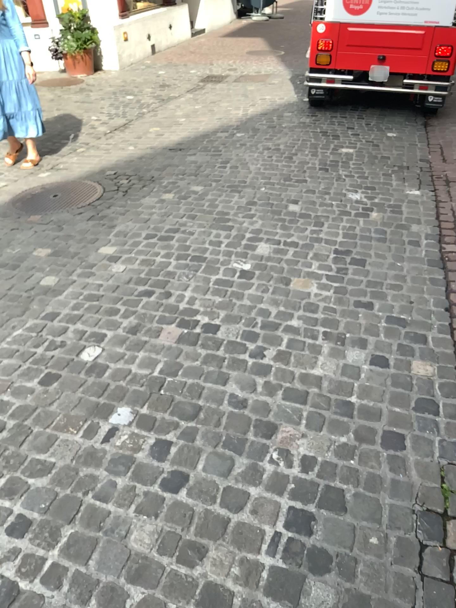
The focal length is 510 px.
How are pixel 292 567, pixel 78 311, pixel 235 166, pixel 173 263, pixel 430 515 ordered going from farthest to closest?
pixel 235 166
pixel 173 263
pixel 78 311
pixel 430 515
pixel 292 567

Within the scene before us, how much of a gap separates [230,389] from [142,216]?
1.86 meters

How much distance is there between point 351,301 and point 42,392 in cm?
155

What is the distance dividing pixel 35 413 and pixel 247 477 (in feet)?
2.87

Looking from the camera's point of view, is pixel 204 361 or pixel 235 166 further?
pixel 235 166

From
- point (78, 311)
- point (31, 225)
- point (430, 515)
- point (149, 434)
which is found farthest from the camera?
point (31, 225)

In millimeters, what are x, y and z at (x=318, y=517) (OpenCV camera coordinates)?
(289, 696, 1611)

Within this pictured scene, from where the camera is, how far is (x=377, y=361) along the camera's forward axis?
2.25 m

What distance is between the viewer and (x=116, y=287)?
2789mm

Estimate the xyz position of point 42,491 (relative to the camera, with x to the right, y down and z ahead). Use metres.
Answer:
(-0.61, 0.65, 1.69)

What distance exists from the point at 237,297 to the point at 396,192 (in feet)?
6.28

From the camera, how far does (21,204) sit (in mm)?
3967

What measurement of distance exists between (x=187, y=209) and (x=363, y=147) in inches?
83.1

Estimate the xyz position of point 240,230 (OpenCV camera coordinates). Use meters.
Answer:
(0.08, -0.44, 3.34)

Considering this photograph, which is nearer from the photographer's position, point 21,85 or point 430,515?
point 430,515

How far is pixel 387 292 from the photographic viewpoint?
2729 mm

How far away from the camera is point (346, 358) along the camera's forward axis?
2268 millimetres

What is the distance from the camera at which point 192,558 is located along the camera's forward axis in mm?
1505

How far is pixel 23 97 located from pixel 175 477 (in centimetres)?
395

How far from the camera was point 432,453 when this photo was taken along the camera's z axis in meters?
1.81

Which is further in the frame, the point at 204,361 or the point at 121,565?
the point at 204,361

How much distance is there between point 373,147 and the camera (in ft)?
15.8

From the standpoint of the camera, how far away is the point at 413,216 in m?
3.54
